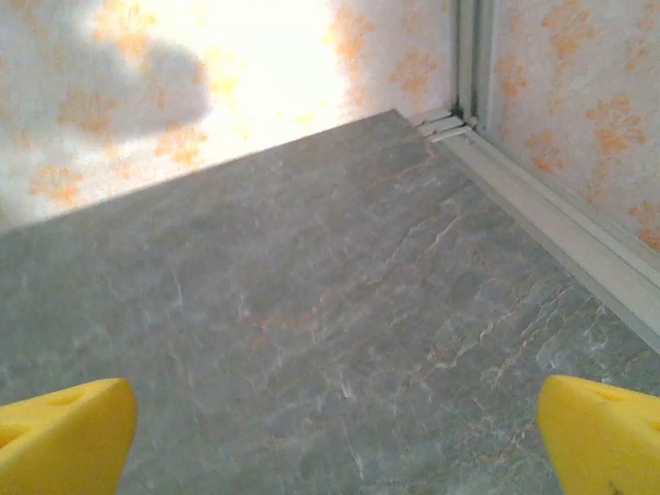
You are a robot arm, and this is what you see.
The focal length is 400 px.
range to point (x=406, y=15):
43.9cm.
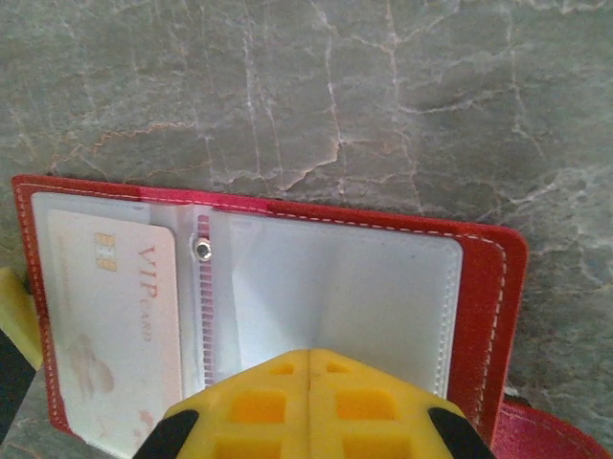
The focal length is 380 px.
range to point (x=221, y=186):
10.3cm.
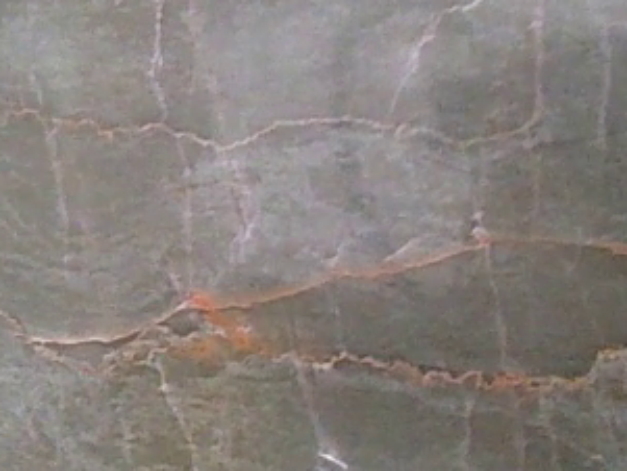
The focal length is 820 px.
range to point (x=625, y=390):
9.4cm.
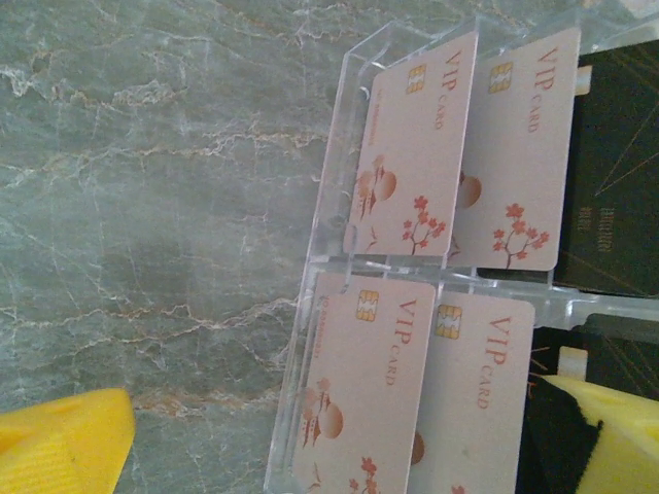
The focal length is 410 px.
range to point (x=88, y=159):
14.5cm.
